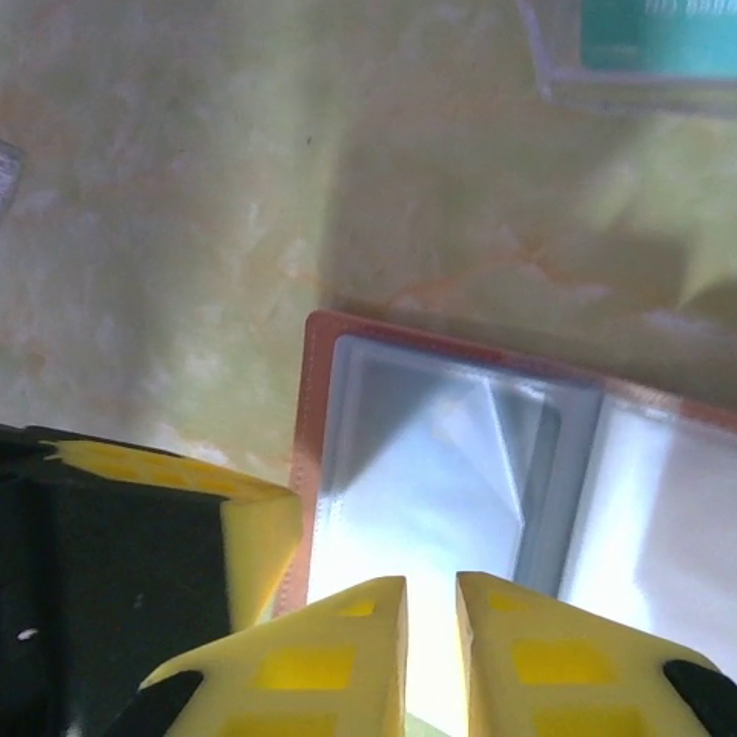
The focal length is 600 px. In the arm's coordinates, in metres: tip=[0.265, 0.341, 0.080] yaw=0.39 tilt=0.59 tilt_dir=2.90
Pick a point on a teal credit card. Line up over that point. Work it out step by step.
Teal credit card: at (723, 37)
Where the gripper would land: (536, 506)
Offset right in the picture ≈ 0.037 m
Offset up in the picture ≈ 0.095 m
Picture right, in the arm's axes = (cos(yaw), sin(yaw)) = (cos(0.39), sin(0.39)) = (0.925, 0.380)
Picture up, in the arm's axes = (-sin(yaw), cos(yaw)) = (-0.380, 0.925)
Move = offset right · picture right + offset up · picture up = 0.037 · (0.925, 0.380) + 0.095 · (-0.380, 0.925) = (-0.002, 0.102) m
Target = tip + move = (0.265, 0.341) + (-0.002, 0.102) = (0.263, 0.443) m
Distance to move = √((-0.002)² + 0.102²) = 0.102 m
Lined up already (within 0.02 m)? 0.102 ≥ 0.02, so no
